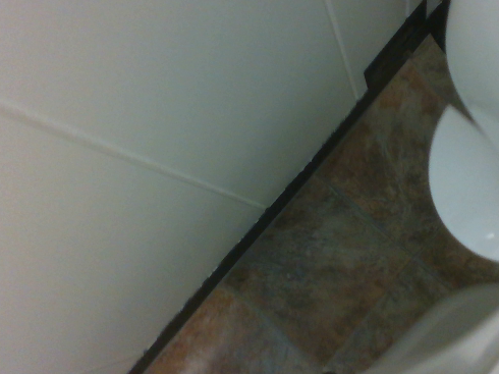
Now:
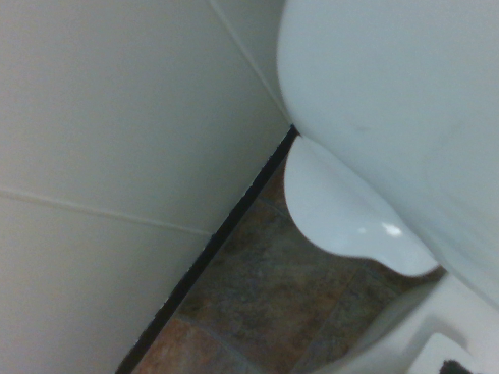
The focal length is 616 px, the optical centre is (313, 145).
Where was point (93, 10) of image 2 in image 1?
out of view
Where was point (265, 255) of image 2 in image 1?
[315, 235]
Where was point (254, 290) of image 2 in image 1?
[300, 269]
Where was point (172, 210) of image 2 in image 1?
[235, 180]
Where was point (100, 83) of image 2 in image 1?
[193, 39]
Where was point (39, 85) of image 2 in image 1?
[135, 34]
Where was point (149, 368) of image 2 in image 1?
[188, 335]
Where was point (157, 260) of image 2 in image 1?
[212, 229]
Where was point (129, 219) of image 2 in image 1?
[195, 186]
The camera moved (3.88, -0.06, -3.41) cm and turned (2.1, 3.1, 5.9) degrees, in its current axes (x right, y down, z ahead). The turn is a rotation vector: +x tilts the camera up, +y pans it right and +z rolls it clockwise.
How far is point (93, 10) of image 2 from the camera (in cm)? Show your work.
Same point in image 1: out of view, so can't triangulate
Depth: about 33.4 cm
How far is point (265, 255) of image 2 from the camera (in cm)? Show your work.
Same point in image 1: (315, 235)
Lens distortion: small
Corrected for the turn = (315, 235) rotated by (-2.1, -3.1, -5.9) degrees = (292, 259)
Disparity in x = 292 - 265 = 27 px
Pixels from centre = 292 - 313 = -21 px
Depth = (focal length * move right - pixels from centre * move ahead) / disparity = (616 * 3.88 - (-21) * (-3.41)) / 27 = (2390.08 - 71.61) / 27 = 2318.47 / 27 = 85.9 cm
